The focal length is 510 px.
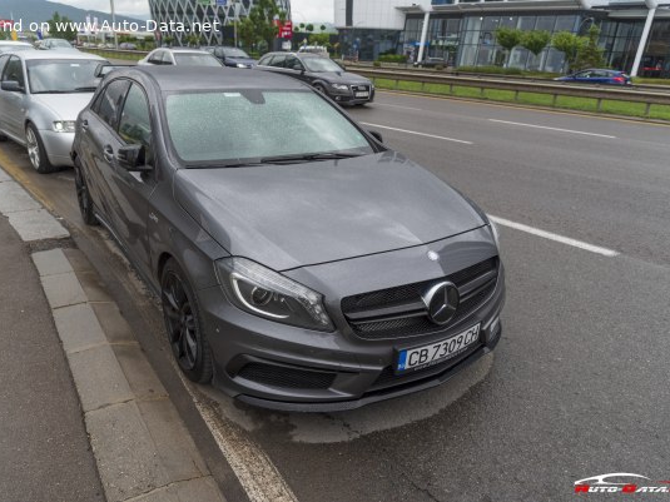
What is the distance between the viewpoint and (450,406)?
2.79 metres

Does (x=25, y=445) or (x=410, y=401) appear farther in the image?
(x=410, y=401)

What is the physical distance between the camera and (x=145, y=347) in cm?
322

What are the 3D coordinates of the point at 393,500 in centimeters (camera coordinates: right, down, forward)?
(25, 108, 221)

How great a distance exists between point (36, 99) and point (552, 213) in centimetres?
691

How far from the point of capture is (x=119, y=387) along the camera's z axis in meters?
2.78

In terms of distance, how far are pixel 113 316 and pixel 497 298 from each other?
2543 mm

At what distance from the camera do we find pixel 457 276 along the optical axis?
8.30ft

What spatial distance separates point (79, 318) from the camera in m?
3.41

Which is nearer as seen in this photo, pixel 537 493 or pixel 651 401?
pixel 537 493

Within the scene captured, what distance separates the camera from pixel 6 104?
25.0ft

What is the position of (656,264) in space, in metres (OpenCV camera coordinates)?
(2.90, 0.12, 4.66)

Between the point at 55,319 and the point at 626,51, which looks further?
the point at 626,51

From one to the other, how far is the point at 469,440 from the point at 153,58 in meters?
18.0

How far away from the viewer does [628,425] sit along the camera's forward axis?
2.72 m

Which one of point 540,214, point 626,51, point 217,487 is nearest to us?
point 217,487

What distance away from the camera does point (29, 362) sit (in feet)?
9.75

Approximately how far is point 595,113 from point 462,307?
54.6 ft

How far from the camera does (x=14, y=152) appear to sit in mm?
8096

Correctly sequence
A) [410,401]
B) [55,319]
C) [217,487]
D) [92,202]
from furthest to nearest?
1. [92,202]
2. [55,319]
3. [410,401]
4. [217,487]

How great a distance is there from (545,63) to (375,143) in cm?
4803

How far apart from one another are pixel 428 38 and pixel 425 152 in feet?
185

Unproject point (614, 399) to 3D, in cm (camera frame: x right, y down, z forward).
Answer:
(157, 84, 290)
